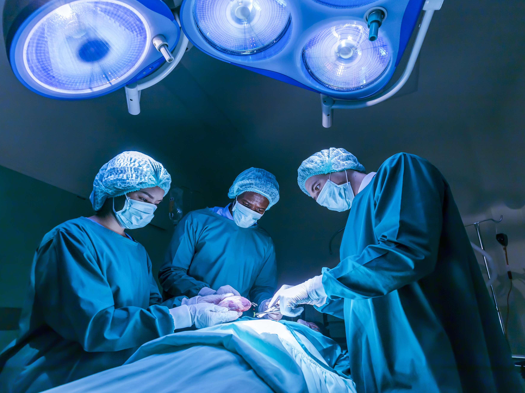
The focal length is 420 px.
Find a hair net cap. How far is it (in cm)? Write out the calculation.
Location: (128, 176)
Edge pixels: (92, 187), (163, 167)
Apparent size = √((163 − 92)² + (187 − 167)²) = 74 px
Real size ≈ 28.1 cm
Depth = focal length × real size / apparent size = 420 × 28.1 / 74 = 159.5 cm
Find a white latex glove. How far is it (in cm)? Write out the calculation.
Location: (299, 296)
Edge pixels: (269, 306), (323, 288)
Apparent size = √((323 − 269)² + (306 − 288)²) = 57 px
Real size ≈ 18.8 cm
Depth = focal length × real size / apparent size = 420 × 18.8 / 57 = 138.5 cm
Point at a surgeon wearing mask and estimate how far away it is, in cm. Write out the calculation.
Location: (226, 247)
Edge pixels: (191, 295), (274, 176)
Apparent size = √((274 − 191)² + (295 − 176)²) = 145 px
Real size ≈ 71.4 cm
Depth = focal length × real size / apparent size = 420 × 71.4 / 145 = 206.8 cm
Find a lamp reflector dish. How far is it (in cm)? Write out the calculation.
Location: (346, 57)
Edge pixels: (301, 56), (390, 58)
Apparent size = √((390 − 301)² + (58 − 56)²) = 89 px
Real size ≈ 25.9 cm
Depth = focal length × real size / apparent size = 420 × 25.9 / 89 = 122.2 cm
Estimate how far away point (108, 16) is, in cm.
102.6
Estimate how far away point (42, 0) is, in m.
0.92
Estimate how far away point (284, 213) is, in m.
2.45
